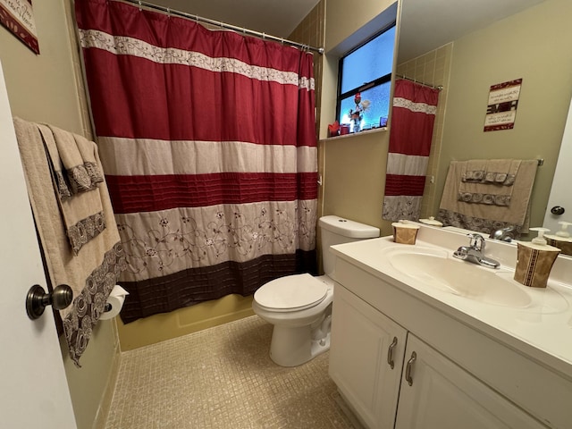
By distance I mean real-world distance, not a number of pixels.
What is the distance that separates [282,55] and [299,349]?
197 centimetres

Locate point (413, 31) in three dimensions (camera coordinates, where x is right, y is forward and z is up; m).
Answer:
(0.64, 1.16, 0.93)

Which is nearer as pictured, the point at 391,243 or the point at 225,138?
the point at 391,243

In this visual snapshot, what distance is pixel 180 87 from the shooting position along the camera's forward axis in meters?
1.38

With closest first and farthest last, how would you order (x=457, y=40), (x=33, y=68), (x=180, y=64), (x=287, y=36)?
1. (x=33, y=68)
2. (x=457, y=40)
3. (x=180, y=64)
4. (x=287, y=36)

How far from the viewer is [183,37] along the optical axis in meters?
1.36

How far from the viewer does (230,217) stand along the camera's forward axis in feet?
5.40

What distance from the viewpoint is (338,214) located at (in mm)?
1742

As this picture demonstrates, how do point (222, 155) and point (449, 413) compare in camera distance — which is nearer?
point (449, 413)

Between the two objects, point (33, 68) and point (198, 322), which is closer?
point (33, 68)

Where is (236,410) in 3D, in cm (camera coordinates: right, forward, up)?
(-25, 114, -98)

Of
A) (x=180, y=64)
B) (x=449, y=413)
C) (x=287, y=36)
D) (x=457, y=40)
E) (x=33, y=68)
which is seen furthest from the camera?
(x=287, y=36)

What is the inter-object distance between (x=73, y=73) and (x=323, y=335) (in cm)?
207

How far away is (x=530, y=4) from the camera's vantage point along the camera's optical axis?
81cm

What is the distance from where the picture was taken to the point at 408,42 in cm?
118

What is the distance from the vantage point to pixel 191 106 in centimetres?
143

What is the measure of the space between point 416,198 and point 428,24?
2.79 feet

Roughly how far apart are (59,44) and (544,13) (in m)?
1.91

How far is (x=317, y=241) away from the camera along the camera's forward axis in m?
1.99

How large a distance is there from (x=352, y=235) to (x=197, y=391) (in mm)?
1233

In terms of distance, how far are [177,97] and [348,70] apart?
1195 millimetres

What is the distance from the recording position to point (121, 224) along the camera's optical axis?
4.39 ft

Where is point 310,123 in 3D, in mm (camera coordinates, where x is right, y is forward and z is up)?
(188, 1753, 694)
